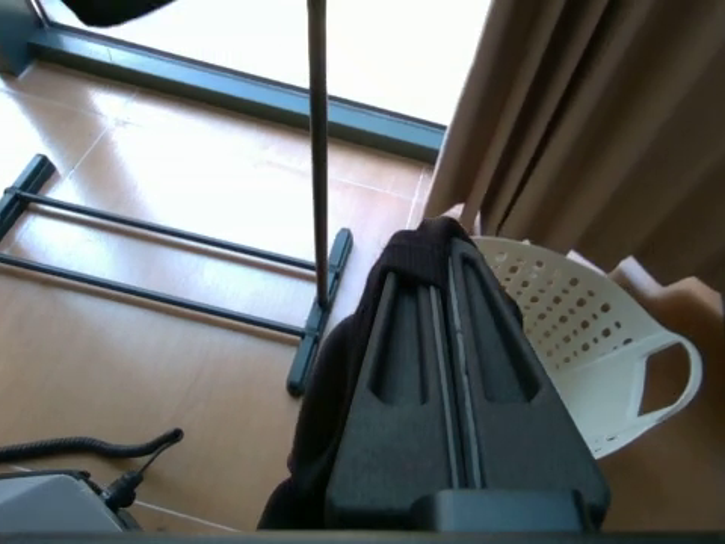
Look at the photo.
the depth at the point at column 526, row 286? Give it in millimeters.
Roughly 901 mm from the viewpoint.
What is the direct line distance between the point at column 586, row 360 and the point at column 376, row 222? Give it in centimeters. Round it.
I'd say 58 cm.
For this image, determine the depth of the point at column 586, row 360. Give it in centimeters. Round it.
I'd say 88 cm.
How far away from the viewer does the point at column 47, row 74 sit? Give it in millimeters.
1379 mm from the camera.
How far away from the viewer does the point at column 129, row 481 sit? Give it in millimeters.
Depth: 706 mm.
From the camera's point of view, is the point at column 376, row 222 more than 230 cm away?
No.
